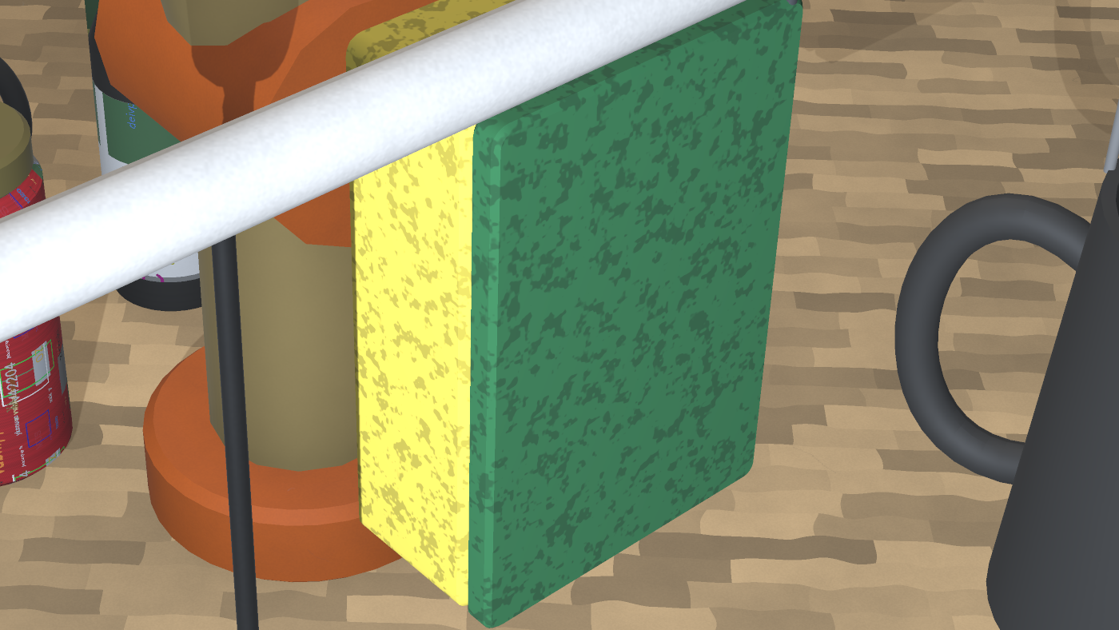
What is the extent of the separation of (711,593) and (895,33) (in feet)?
1.41

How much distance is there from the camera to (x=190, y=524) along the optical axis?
811 mm

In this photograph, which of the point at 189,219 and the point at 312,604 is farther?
the point at 312,604

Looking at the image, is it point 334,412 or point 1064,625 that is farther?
point 334,412

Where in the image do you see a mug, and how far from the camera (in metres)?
(1070, 422), 0.471 metres

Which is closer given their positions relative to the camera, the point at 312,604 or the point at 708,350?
the point at 708,350

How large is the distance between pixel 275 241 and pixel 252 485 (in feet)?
0.33

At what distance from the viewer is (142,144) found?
0.89 m

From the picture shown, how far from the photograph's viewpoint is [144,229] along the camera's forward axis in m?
0.27

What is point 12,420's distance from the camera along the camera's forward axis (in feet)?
2.72

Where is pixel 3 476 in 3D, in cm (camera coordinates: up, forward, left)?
(-6.0, 84.1, 20.7)

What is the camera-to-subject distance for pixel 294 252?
29.68 inches

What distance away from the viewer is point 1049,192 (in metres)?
1.04

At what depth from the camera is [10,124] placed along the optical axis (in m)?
0.79

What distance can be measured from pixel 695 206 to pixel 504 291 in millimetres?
41

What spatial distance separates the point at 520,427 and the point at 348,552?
0.46 metres

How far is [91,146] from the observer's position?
1040 mm

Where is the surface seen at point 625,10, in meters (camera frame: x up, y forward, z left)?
(0.043, 0.319, -0.009)
